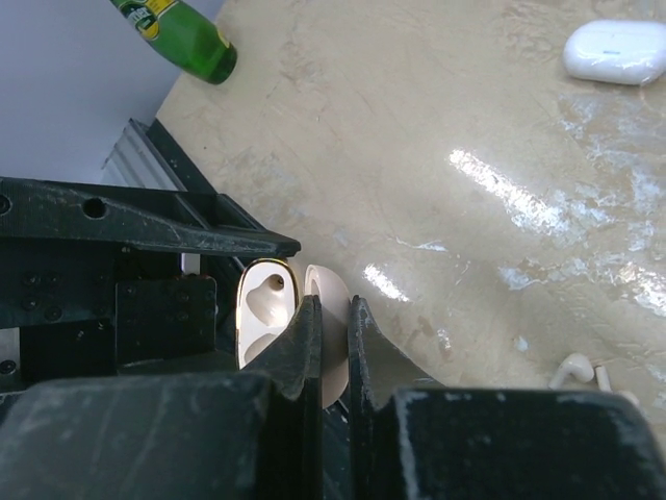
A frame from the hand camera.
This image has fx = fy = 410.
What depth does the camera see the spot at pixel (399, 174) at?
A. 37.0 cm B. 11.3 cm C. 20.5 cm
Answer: A
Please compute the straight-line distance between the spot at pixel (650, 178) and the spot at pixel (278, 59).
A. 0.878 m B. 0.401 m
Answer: B
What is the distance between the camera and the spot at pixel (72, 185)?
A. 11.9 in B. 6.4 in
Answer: B
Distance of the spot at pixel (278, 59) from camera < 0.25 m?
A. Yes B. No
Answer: B
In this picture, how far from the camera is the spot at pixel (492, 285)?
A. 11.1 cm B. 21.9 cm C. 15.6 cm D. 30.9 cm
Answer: D
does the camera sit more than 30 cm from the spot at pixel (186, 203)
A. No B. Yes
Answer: A
